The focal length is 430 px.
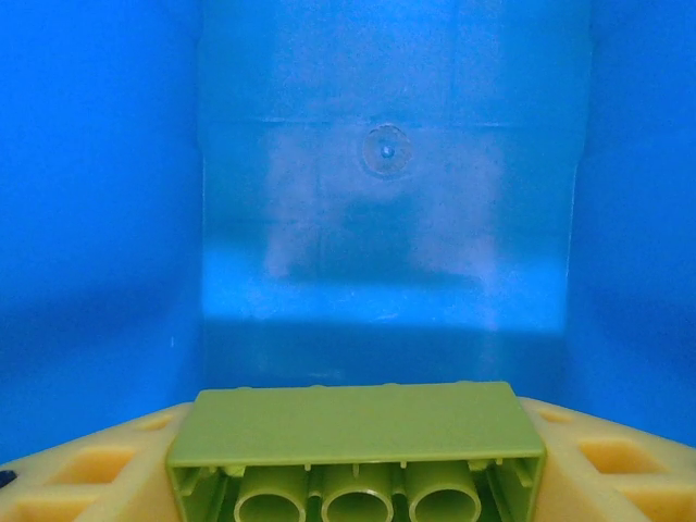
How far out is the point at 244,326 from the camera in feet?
0.493

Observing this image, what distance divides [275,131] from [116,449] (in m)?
0.106

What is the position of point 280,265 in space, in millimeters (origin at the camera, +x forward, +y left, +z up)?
(148, 24, -2)

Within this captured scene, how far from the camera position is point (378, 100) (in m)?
0.140

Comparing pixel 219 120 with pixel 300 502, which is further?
pixel 219 120

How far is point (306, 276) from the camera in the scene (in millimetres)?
148

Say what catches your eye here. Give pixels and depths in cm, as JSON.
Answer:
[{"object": "lime brick", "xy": [356, 425], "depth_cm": 7.2}]

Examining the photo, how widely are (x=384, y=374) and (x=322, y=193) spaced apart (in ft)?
0.220

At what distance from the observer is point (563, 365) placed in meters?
0.144

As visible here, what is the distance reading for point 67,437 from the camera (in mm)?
91

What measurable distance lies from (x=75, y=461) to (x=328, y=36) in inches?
5.26

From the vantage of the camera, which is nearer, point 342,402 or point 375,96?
point 342,402

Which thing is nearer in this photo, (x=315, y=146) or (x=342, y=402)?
(x=342, y=402)

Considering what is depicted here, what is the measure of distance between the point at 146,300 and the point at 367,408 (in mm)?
75

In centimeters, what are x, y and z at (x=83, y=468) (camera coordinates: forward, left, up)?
(7.0, 4.4, -3.5)

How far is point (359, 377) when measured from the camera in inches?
5.93

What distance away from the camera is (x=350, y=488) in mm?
69

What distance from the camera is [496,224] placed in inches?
5.60
